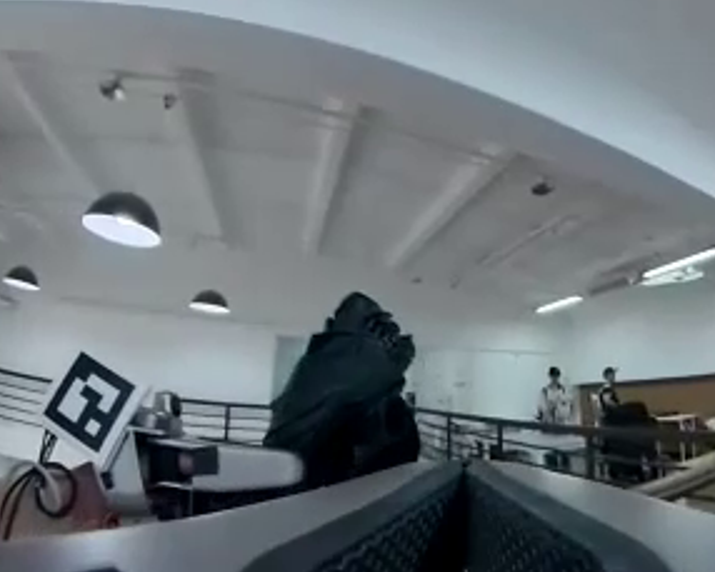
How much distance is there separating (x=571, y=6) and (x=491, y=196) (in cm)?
288.5

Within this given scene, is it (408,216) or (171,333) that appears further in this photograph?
(171,333)

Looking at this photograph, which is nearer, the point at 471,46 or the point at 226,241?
the point at 471,46

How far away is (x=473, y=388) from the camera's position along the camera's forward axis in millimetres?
6581

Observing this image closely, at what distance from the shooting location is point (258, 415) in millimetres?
6363

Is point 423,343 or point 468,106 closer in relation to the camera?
point 468,106

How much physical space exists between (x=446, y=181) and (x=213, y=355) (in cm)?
472.1

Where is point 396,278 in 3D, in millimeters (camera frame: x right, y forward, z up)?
(692, 6943, 134)

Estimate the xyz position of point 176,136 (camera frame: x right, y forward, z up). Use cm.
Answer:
(-198.8, 393.8, 153.7)

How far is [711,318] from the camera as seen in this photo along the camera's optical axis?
13.770ft

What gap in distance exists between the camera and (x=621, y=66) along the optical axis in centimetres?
128.2

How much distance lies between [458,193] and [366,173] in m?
1.101

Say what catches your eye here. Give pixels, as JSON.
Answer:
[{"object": "umbrella", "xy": [346, 390]}]

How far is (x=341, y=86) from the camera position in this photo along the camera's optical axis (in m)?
1.079

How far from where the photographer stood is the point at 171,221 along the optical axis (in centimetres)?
592.7

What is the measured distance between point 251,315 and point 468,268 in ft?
12.305

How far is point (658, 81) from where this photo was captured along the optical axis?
1355mm

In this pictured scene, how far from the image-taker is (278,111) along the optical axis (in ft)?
11.523
